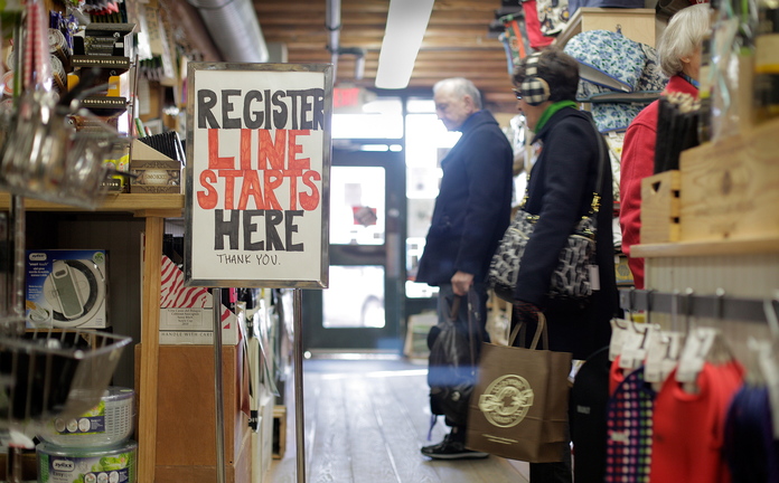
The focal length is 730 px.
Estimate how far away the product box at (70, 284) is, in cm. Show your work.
Edges: (25, 288), (106, 288)
Physical size ≈ 23.2 cm
Apparent size = 106 - 25 = 81 px
Distance = focal length × physical size / apparent size = 730 × 23.2 / 81 = 209.1 cm
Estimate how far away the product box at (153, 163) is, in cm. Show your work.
Edges: (129, 167), (183, 167)
Physical size ≈ 14.5 cm
Apparent size = 183 - 129 = 54 px
Distance = focal length × physical size / apparent size = 730 × 14.5 / 54 = 196.0 cm
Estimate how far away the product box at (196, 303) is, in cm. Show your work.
Edges: (165, 255), (165, 344)
Physical size ≈ 25.0 cm
Apparent size = 344 - 255 = 89 px
Distance = focal length × physical size / apparent size = 730 × 25.0 / 89 = 205.1 cm
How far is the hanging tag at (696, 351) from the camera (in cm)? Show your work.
Edges: (705, 327), (681, 383)
Physical size ≈ 9.9 cm
Apparent size = √((705 - 681)² + (383 - 327)²) = 61 px
Distance = focal length × physical size / apparent size = 730 × 9.9 / 61 = 118.5 cm
